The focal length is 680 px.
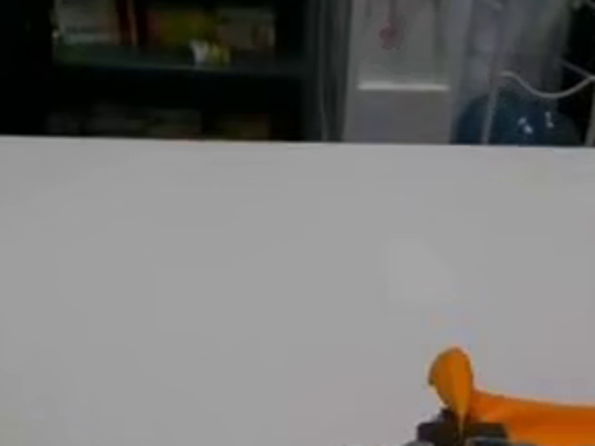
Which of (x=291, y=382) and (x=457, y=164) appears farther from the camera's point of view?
(x=457, y=164)

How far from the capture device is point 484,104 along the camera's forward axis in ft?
6.360

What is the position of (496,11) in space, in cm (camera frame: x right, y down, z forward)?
(59.7, -63.3, 200.3)

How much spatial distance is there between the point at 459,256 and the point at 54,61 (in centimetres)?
144.6

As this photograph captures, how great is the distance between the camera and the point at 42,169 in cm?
57.5

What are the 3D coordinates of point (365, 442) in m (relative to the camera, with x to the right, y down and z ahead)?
(0.035, 0.112, 0.343)

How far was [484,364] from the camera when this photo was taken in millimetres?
392

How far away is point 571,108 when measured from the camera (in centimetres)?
193.0

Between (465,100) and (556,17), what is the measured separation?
1.379ft

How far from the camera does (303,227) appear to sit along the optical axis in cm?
51.5

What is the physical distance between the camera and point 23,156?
1.936ft

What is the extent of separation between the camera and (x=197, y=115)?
6.624 feet

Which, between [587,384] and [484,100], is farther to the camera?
[484,100]

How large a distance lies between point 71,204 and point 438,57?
1.333m

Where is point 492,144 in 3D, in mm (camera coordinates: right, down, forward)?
(540, -220, 1840)

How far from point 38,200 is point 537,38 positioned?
6.170 feet

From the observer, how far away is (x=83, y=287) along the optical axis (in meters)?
0.448

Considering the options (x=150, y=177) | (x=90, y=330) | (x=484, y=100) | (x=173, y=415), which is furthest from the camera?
(x=484, y=100)

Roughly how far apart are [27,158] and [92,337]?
23.0cm

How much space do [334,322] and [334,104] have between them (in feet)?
4.596

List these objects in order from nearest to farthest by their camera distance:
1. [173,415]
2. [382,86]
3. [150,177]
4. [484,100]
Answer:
[173,415]
[150,177]
[382,86]
[484,100]

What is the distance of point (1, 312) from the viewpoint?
0.428 metres

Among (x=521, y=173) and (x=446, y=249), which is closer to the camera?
(x=446, y=249)
